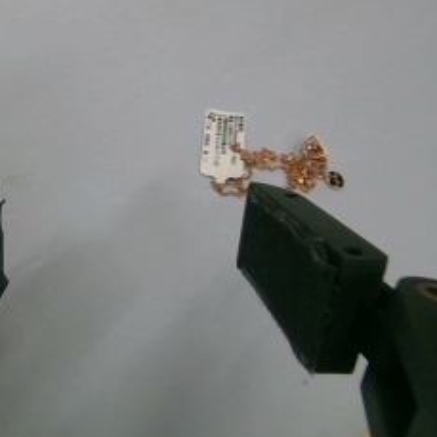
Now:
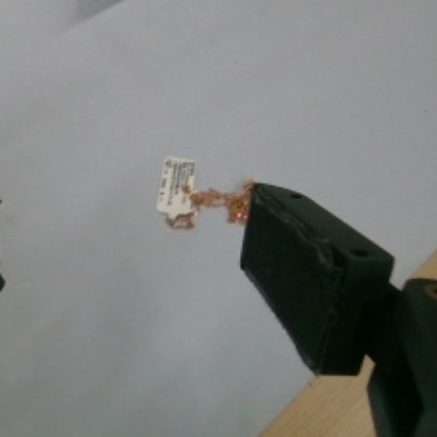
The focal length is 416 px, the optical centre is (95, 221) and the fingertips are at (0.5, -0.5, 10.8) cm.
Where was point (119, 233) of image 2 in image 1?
[154, 201]
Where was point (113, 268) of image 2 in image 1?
[148, 244]
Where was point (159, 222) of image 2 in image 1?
[203, 186]
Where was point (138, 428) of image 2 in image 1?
out of view
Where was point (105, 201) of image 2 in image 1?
[135, 160]
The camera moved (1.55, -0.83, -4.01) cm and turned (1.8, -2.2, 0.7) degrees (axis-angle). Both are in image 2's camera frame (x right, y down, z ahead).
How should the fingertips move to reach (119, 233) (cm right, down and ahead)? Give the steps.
Match in image 1: (154, 201)
Lens distortion: small
Without the rotation = (154, 201) rotated by (-1.8, 2.2, -0.7) degrees = (170, 213)
Parallax in x = 170 - 119 = 51 px
Pixels from centre = 170 - 95 = 75 px
Depth = (focal length × move right - pixels from centre × move ahead) / parallax = (416 × 1.55 - 75 × (-4.01)) / 51 = (644.8 - (-300.75)) / 51 = 945.55 / 51 = 18.5 cm
Right of the camera = (x - centre x) × depth / focal length = (119 - 95) × 18.5 / 416 = 1.1 cm
Down from the camera = (y - centre y) × depth / focal length = (233 - 221) × 18.5 / 416 = 0.5 cm
Offset = (right, down, depth) - fingertips = (1.1, 0.5, 18.5) - (0.5, -0.5, 10.8) = (0.6, 1.0, 7.7) cm
Would closing now pinch that exact spot? no
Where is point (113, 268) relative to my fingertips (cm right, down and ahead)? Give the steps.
Match in image 1: (148, 244)
Lens distortion: small
Without the rotation = (148, 244) rotated by (-1.8, 2.2, -0.7) degrees = (165, 257)
Parallax in x = 165 - 113 = 52 px
Pixels from centre = 165 - 95 = 70 px
Depth = (focal length × move right - pixels from centre × move ahead) / parallax = (416 × 1.55 - 70 × (-4.01)) / 52 = (644.8 - (-280.7)) / 52 = 925.5 / 52 = 17.8 cm
Right of the camera = (x - centre x) × depth / focal length = (113 - 95) × 17.8 / 416 = 0.8 cm
Down from the camera = (y - centre y) × depth / focal length = (268 - 221) × 17.8 / 416 = 2.0 cm
Offset = (right, down, depth) - fingertips = (0.8, 2.0, 17.8) - (0.5, -0.5, 10.8) = (0.3, 2.5, 7.0) cm
Would closing now pinch that exact spot? no
